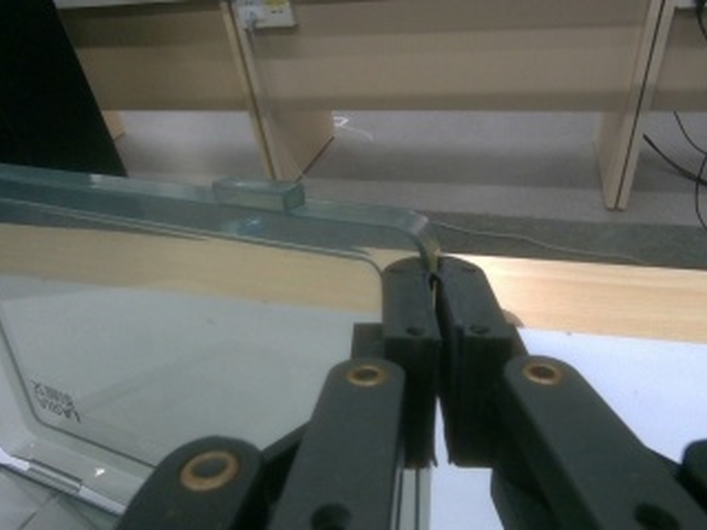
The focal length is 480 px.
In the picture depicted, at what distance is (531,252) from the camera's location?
1.413 metres

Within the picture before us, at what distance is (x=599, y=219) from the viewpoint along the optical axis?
1.502 metres

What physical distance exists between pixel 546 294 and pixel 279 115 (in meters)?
1.570

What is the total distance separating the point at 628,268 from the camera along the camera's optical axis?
0.349m

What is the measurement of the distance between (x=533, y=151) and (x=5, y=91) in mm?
1721

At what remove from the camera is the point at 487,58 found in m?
1.377

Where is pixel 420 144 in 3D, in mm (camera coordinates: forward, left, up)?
(2101, -300, 530)

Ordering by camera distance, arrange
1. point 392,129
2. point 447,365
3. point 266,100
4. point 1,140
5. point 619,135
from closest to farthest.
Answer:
point 447,365 → point 1,140 → point 619,135 → point 266,100 → point 392,129

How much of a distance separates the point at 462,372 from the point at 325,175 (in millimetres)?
1939

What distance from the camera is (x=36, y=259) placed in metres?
0.194

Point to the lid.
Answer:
[173, 321]

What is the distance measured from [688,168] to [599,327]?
69.79 inches

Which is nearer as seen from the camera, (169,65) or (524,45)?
(524,45)

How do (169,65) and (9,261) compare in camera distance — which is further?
(169,65)

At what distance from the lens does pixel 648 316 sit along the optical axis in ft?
1.012

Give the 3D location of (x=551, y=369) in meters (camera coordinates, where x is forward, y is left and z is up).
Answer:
(0.068, -0.029, -0.015)

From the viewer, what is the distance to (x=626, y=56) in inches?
49.83

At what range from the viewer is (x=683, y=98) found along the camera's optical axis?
4.138ft
